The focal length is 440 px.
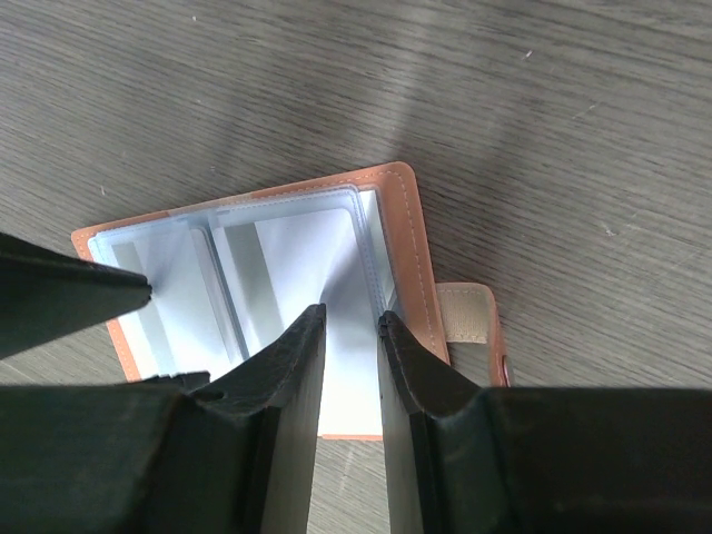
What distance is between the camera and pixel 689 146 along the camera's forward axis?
107mm

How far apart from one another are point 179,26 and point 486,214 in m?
0.119

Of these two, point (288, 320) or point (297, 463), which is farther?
point (288, 320)

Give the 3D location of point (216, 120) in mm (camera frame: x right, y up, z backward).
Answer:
(-50, 52, -153)

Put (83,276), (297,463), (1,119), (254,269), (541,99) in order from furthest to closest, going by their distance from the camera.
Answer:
(1,119), (254,269), (83,276), (541,99), (297,463)

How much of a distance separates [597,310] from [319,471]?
13.7 centimetres

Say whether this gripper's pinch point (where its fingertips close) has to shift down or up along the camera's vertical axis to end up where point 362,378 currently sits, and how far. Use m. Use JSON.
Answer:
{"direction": "down", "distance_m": 0.024}

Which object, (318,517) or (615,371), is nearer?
(615,371)

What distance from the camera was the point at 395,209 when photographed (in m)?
0.137

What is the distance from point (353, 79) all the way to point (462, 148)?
3.9 centimetres

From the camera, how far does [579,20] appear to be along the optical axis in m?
0.106

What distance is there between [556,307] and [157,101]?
0.511 feet

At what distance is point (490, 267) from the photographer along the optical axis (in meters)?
0.136

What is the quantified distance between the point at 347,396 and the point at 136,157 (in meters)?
0.126

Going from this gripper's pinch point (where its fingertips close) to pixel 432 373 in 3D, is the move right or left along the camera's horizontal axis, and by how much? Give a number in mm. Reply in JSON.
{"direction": "right", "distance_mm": 18}

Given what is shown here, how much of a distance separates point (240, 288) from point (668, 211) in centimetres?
13.8

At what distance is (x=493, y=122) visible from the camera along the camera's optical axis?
12.1cm

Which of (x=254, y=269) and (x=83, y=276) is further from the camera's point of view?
(x=254, y=269)

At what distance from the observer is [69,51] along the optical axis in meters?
0.166

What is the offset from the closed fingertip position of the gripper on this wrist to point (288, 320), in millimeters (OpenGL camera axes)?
(-23, -2, -14)

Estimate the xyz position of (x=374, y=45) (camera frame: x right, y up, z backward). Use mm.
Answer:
(5, 64, -126)

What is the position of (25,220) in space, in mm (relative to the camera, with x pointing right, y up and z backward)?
(-163, 22, -211)

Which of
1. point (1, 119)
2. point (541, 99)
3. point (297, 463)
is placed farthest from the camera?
point (1, 119)

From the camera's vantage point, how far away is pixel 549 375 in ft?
0.462

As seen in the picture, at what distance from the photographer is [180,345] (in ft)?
0.613

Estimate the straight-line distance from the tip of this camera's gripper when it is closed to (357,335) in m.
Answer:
0.011

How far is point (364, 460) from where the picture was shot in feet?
0.604
